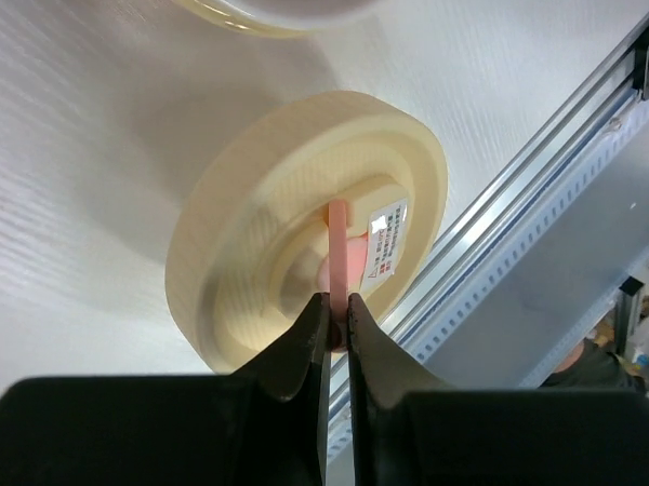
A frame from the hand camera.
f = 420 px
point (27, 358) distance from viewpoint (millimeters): 183
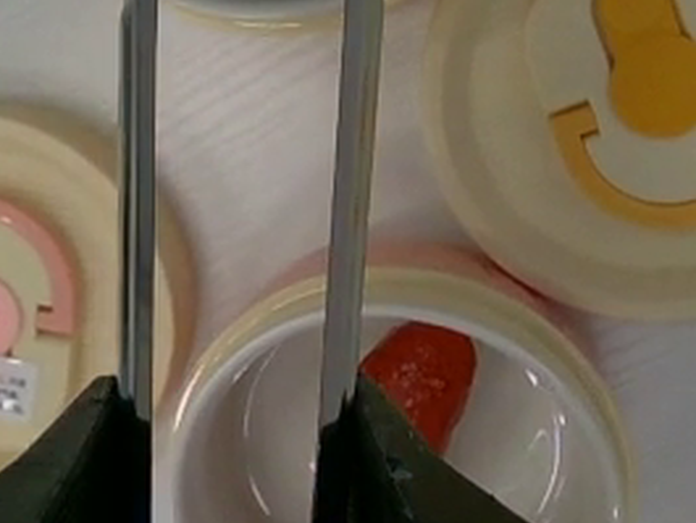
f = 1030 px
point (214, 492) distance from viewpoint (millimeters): 263
